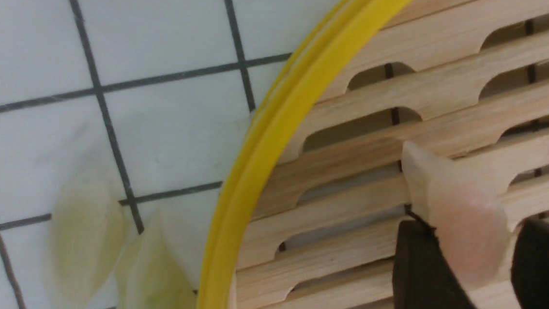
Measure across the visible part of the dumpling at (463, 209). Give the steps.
Physical span ≈ 3.6 cm
Edge pixels: (423, 148), (500, 266)
Apparent span = √((500 − 423)² + (266 − 148)²) = 141 px
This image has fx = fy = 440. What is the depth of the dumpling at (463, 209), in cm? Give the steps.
Distance = focal length × physical span ÷ apparent span = 440 × 3.6 ÷ 141 = 11.2 cm
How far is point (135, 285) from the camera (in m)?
0.155
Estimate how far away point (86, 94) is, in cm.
14.5
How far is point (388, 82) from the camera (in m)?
0.122
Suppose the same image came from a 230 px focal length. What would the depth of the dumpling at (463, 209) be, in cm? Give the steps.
Distance = focal length × physical span ÷ apparent span = 230 × 3.6 ÷ 141 = 5.9 cm
